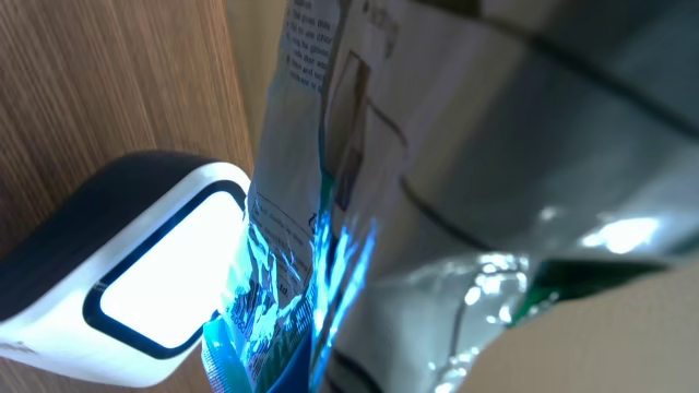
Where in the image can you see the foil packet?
(459,142)

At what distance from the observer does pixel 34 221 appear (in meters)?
0.177

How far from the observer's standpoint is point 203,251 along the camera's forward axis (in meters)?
0.179

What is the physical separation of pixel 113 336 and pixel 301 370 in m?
0.138

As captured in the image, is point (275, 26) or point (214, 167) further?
point (275, 26)

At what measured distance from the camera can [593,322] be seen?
28.7 cm

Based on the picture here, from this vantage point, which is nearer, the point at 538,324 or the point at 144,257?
the point at 144,257

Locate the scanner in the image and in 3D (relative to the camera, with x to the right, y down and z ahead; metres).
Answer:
(142, 272), at (-0.090, 0.034, 0.156)

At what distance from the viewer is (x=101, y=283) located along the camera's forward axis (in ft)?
0.469

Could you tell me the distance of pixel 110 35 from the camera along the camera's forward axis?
7.91 inches

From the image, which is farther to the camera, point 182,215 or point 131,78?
point 131,78

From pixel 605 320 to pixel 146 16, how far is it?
15.77 inches

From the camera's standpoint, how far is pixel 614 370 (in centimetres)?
30.1

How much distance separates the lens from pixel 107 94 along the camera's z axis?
203 millimetres

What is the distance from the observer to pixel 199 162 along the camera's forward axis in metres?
0.169

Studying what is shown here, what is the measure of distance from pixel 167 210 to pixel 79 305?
0.161 feet

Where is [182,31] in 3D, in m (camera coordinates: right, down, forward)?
(-0.115, -0.115, 0.247)

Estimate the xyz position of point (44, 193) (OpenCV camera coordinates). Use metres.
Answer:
(-0.155, -0.001, 0.180)

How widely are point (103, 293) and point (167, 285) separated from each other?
28mm
